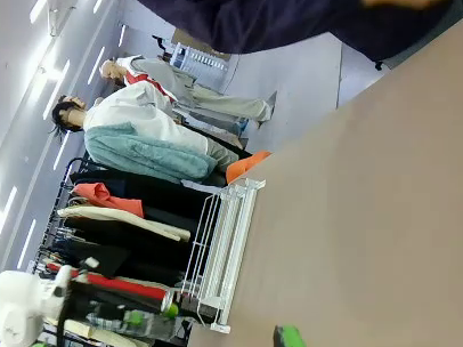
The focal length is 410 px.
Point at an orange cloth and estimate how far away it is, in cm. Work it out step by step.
Position in the image: (97, 193)
Edge pixels: (78, 185), (143, 214)
Size in the image = sqrt((143 - 78)^2 + (214 - 185)^2) = 71 px
Actual size ≈ 34.4 cm
Depth = focal length * actual size / size in the image = 410 * 34.4 / 71 = 198.6 cm
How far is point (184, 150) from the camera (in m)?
2.235
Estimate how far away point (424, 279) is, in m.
0.406
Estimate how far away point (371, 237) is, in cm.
53.4
